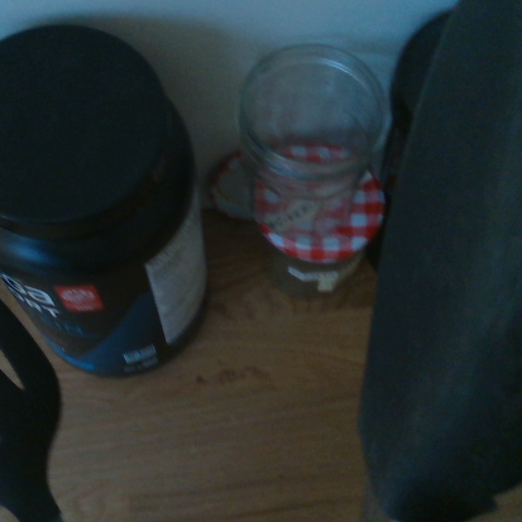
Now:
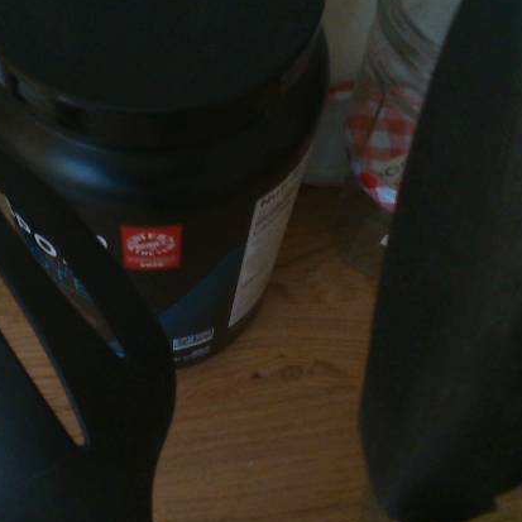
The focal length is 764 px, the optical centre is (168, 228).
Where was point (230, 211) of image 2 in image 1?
[128, 273]
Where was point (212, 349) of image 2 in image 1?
[160, 359]
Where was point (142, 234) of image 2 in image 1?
[69, 290]
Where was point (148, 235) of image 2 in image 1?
[73, 291]
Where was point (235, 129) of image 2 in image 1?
[116, 224]
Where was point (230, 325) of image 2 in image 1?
[169, 342]
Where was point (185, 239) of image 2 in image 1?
[100, 292]
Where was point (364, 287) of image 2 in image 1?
[287, 306]
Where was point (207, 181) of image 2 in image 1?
[104, 256]
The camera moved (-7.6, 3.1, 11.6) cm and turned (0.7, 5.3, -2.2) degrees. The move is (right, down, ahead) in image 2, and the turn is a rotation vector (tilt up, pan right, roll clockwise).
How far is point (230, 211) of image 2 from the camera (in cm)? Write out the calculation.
Match in image 1: (128, 273)
Lens distortion: small
With the camera's turn undone = (128, 273) rotated by (-0.7, -5.3, 2.2) degrees = (55, 280)
Disparity in x = 55 - 230 = -175 px
Pixels from centre = 55 - 168 = -113 px
Depth = (focal length * move right - pixels from centre * move ahead) / disparity = (764 * (-7.6) - (-113) * 11.6) / (-175) = (-5806.4 - (-1310.8)) / (-175) = -4495.6 / (-175) = 25.7 cm
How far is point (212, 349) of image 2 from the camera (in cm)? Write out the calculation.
Match in image 1: (160, 359)
Lens distortion: small
With the camera's turn undone = (160, 359) rotated by (-0.7, -5.3, 2.2) degrees = (84, 368)
Disparity in x = 84 - 212 = -128 px
Pixels from centre = 84 - 168 = -84 px
Depth = (focal length * move right - pixels from centre * move ahead) / disparity = (764 * (-7.6) - (-84) * 11.6) / (-128) = (-5806.4 - (-974.4)) / (-128) = -4832 / (-128) = 37.8 cm
